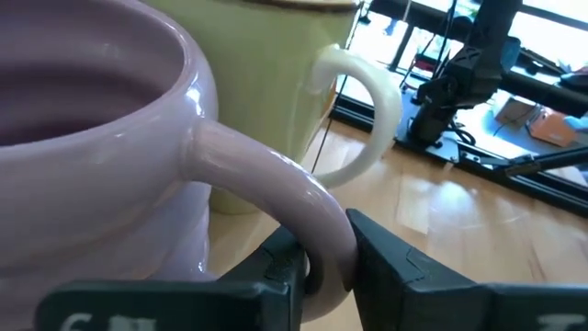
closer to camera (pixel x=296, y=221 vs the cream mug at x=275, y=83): pixel x=296, y=221
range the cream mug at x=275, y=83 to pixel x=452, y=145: 52.8 cm
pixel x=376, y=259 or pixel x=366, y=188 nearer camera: pixel x=376, y=259
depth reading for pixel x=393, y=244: 7.7 cm
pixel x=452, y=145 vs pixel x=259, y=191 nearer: pixel x=259, y=191
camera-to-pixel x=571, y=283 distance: 39.4 cm
